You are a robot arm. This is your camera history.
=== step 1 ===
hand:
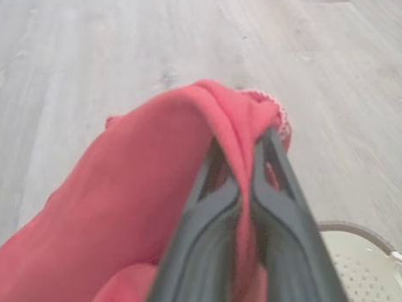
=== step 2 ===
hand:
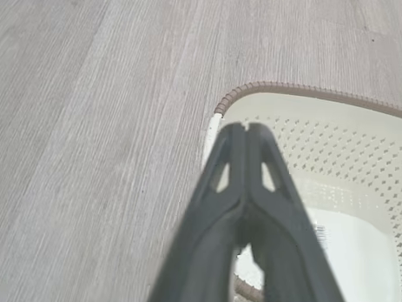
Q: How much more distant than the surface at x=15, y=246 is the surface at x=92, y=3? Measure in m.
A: Around 0.20 m, I think.
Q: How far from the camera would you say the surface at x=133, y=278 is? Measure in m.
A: 0.51 m.
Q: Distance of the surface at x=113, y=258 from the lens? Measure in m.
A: The depth is 0.52 m.
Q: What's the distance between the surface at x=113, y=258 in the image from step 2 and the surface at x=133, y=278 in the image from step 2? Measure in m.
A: My estimate is 0.03 m.
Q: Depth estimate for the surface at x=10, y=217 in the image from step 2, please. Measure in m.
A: Somewhere near 0.53 m.
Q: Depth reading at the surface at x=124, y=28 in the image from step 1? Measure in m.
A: It's roughly 1.22 m from the lens.
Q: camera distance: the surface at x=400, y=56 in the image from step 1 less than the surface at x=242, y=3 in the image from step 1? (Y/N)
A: Y
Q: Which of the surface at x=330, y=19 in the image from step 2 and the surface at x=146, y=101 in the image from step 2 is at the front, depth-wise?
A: The surface at x=146, y=101 in the image from step 2 sits closer.
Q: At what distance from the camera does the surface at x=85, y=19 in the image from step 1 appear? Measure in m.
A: Roughly 1.25 m.
